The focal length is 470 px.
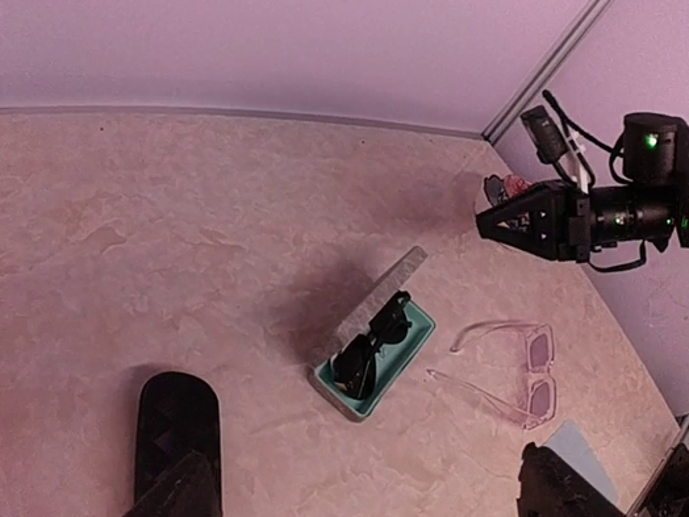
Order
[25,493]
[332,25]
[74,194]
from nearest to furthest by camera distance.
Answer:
[25,493] < [74,194] < [332,25]

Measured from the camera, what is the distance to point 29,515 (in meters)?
0.238

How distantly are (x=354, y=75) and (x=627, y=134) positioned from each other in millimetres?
446

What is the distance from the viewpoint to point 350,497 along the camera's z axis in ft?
1.182

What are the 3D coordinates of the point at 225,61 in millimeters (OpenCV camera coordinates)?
(-160, -260, 565)

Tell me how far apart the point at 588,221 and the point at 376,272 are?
0.822 ft

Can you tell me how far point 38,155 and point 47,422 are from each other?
0.940 ft

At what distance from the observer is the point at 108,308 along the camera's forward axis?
366mm

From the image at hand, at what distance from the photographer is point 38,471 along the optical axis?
260 millimetres

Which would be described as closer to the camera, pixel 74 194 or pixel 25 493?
pixel 25 493

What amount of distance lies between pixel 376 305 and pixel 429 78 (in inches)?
20.91

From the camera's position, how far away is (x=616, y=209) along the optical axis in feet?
1.248

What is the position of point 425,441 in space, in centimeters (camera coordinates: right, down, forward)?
(7.8, 18.0, 42.9)

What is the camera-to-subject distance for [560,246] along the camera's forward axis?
1.293 ft

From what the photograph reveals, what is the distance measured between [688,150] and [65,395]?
56.5 cm

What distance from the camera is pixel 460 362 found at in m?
0.515

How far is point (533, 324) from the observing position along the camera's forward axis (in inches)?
24.46

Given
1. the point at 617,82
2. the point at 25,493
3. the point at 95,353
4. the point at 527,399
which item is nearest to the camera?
the point at 25,493

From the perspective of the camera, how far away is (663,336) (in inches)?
29.15

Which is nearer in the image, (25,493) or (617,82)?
(25,493)

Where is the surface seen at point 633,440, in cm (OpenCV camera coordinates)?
(43.0, 27.7, 56.8)

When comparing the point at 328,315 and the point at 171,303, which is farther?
the point at 328,315

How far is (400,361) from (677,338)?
625mm
